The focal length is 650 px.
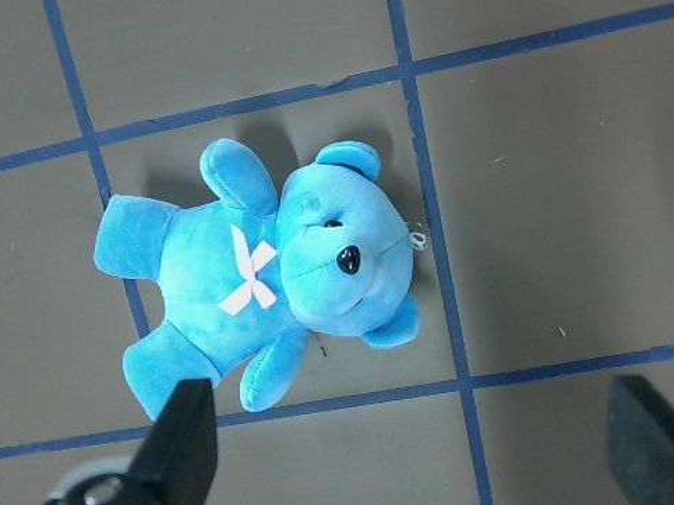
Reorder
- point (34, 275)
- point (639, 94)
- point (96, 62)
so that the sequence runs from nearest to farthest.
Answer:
point (639, 94) → point (96, 62) → point (34, 275)

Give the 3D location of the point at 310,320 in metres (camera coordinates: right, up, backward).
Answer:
(-0.016, -0.042, -0.406)

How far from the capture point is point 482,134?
0.442 meters

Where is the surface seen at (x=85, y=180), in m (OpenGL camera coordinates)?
(-0.187, 0.054, -0.487)

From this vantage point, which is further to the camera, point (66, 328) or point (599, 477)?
point (66, 328)

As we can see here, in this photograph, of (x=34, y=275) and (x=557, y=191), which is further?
(x=34, y=275)

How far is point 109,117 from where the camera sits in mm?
475

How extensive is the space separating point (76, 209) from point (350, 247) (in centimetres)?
23.1

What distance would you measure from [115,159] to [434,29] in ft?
0.817

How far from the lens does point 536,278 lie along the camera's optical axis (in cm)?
45.5

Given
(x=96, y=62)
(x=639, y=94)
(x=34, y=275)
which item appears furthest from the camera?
(x=34, y=275)

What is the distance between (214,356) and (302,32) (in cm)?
23.0

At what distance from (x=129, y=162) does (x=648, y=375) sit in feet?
1.334

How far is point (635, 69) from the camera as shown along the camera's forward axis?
42.2cm

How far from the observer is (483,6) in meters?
0.427

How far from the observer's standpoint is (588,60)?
42.4 cm

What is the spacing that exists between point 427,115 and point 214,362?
223 mm

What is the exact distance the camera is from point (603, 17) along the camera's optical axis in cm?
41.8

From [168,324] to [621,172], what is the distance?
0.325 m

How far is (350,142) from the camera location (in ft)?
1.417

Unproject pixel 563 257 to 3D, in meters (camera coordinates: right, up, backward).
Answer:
(0.159, -0.003, -0.450)

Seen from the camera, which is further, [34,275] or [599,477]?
[34,275]

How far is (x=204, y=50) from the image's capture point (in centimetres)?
45.7
